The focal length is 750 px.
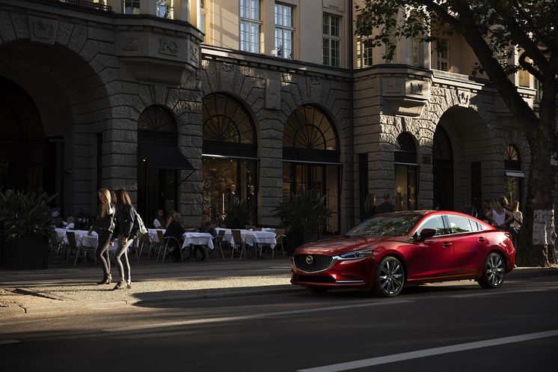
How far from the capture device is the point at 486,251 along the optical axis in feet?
47.5

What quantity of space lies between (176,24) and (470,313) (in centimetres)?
1564

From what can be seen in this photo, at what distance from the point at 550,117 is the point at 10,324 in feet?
50.1

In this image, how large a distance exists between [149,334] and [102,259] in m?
5.99

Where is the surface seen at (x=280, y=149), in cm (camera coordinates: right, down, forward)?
(7, -141, 2884)

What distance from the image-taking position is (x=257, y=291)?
1377cm

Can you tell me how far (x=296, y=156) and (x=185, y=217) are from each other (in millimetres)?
6614

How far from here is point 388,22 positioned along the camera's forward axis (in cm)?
2219

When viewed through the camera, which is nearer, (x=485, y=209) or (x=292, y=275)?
(x=292, y=275)

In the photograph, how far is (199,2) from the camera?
25391 millimetres

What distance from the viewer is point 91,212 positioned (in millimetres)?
24469

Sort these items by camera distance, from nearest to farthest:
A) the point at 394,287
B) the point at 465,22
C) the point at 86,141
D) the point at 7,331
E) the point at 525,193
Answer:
the point at 7,331 < the point at 394,287 < the point at 465,22 < the point at 86,141 < the point at 525,193

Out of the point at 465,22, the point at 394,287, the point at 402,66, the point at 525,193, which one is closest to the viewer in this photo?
the point at 394,287

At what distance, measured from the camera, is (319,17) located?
30344 mm

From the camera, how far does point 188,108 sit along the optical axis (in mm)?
25125

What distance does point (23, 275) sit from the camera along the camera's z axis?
16.6 meters

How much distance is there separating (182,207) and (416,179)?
11992mm

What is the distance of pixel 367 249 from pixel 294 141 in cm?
1767

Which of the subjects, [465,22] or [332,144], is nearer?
[465,22]

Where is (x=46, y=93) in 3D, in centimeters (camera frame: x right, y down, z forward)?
(-782, -310, 2527)

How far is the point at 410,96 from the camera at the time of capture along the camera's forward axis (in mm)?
30234

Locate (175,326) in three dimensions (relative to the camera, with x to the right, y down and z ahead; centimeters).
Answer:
(-131, 178, 951)

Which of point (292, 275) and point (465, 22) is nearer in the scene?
point (292, 275)
